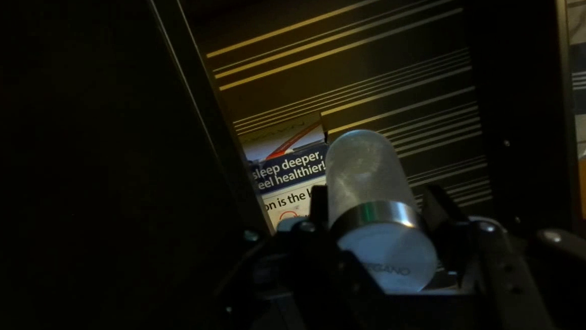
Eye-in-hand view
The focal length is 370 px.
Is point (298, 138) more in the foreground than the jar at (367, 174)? No
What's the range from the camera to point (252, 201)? 27.0cm
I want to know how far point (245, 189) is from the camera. 26.6cm
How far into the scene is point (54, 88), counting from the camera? 24.0cm
